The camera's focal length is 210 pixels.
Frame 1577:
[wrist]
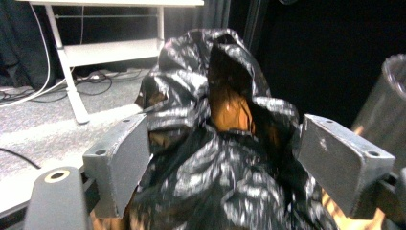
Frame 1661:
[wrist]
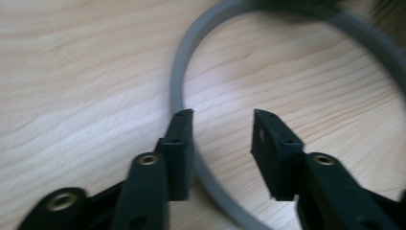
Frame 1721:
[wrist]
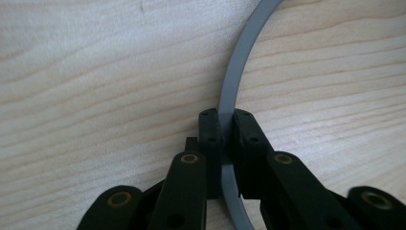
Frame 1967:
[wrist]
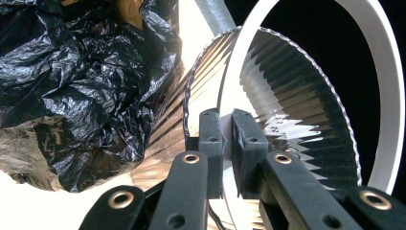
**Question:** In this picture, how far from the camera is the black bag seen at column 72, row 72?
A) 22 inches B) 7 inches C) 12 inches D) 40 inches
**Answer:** B) 7 inches

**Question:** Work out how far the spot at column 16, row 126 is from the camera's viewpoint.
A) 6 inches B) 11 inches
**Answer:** A) 6 inches

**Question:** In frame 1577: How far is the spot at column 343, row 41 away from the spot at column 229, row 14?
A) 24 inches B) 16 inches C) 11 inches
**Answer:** A) 24 inches

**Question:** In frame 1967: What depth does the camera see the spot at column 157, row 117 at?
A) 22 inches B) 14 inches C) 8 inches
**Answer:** C) 8 inches

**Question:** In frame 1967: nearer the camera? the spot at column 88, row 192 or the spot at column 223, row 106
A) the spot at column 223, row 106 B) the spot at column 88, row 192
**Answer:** A) the spot at column 223, row 106

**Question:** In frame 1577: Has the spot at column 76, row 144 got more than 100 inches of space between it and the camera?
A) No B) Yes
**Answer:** A) No

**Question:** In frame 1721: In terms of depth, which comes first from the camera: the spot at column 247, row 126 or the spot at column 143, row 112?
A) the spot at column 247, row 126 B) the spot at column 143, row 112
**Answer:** A) the spot at column 247, row 126

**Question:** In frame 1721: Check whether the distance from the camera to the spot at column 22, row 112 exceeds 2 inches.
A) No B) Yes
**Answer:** B) Yes

